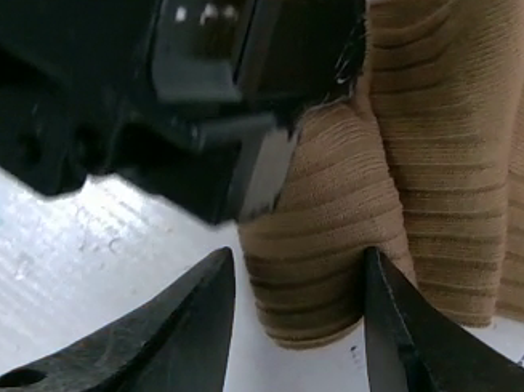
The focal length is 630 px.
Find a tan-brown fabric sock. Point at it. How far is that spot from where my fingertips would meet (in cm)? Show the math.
Where the fingertips would meet: pixel (296, 268), depth ≈ 14.9 cm
Tan-brown fabric sock: pixel (340, 208), depth ≈ 14.2 cm
Forward = object depth - fingertip depth = 14.2 - 14.9 = -0.7 cm
Right of the fingertips ≈ 1.0 cm
Down from the fingertips ≈ -1.4 cm
Distance = sqrt(forward^2 + right^2 + down^2) = sqrt((-0.7)^2 + 1.0^2 + (-1.4)^2) = 1.9 cm
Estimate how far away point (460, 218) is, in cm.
15.1
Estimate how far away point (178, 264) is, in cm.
16.6
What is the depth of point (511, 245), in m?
0.162
